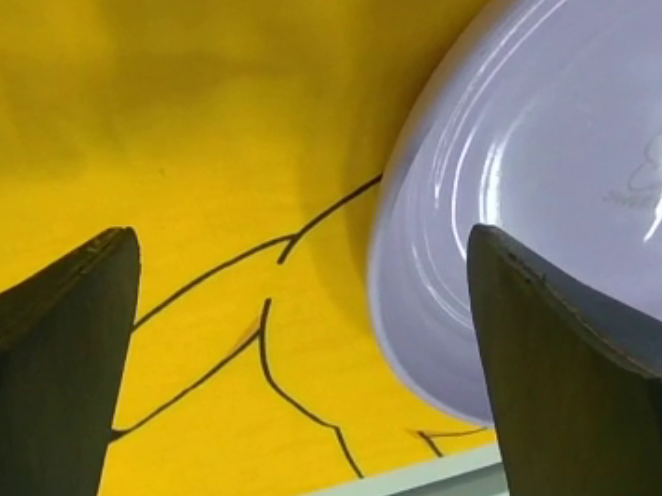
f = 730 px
How far is the plate at (659,132) laterally from where the fingertips are?
0.097 m to the right
How far forward until the jaws are level with the plate at (659,132)?
0.049 m
